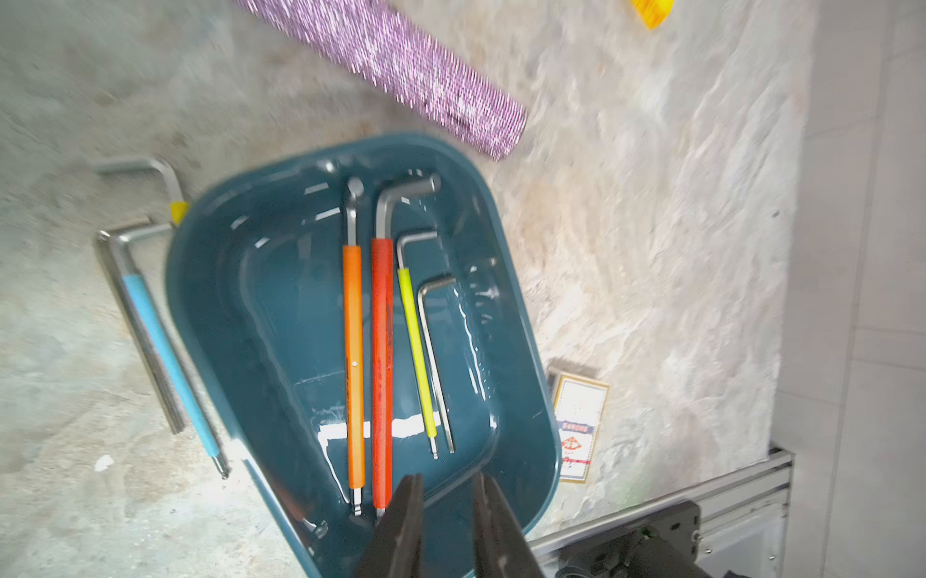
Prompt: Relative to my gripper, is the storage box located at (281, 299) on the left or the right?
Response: left

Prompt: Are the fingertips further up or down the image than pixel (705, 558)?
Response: up

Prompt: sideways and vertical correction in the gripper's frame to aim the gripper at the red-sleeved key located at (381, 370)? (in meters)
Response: 0.051 m to the left and 0.056 m down

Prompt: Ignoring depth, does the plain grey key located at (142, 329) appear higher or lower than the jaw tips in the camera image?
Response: higher

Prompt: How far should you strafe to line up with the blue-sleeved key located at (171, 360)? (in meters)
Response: 0.163 m to the left

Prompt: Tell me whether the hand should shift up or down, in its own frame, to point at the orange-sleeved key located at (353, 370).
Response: down

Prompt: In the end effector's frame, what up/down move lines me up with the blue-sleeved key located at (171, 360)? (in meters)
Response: 0.027 m down

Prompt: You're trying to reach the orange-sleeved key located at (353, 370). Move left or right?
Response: left

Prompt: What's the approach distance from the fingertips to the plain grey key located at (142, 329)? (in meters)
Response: 0.093 m

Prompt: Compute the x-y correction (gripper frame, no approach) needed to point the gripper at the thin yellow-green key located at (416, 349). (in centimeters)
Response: 2.8 cm to the left and 5.3 cm down

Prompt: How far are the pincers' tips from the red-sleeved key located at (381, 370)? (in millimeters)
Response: 139 mm

